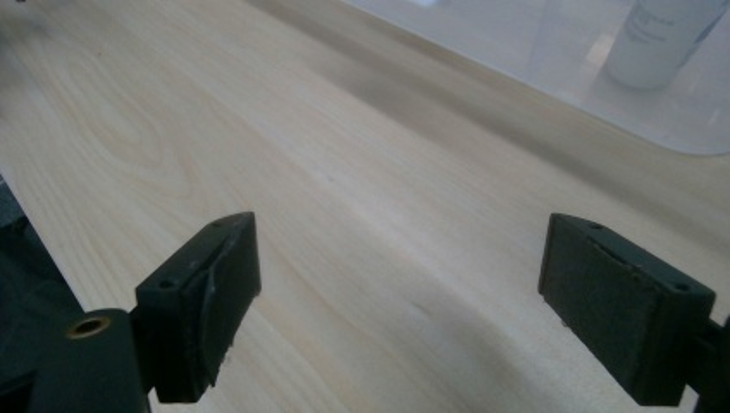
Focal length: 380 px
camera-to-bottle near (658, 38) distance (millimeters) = 155
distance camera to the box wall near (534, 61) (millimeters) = 193
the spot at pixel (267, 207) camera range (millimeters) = 171
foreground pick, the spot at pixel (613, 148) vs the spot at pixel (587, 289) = spot at pixel (587, 289)
